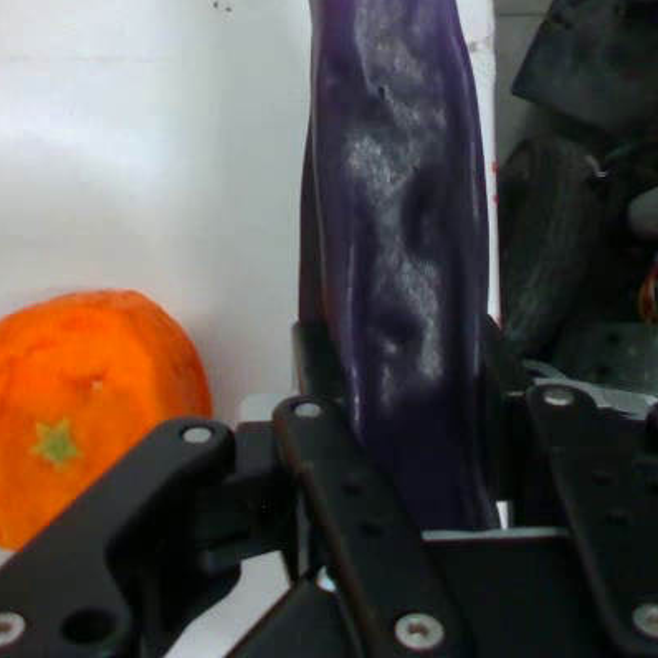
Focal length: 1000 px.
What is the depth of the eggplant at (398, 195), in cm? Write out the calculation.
Actual size ≈ 3.0 cm
Edges: (316, 200), (485, 190)
Apparent size = √((485 − 316)² + (200 − 190)²) = 169 px
Depth = focal length × actual size ÷ apparent size = 1000 × 3.0 ÷ 169 = 17.8 cm
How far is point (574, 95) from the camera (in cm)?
69.3
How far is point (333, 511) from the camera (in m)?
0.115
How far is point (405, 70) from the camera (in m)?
0.179
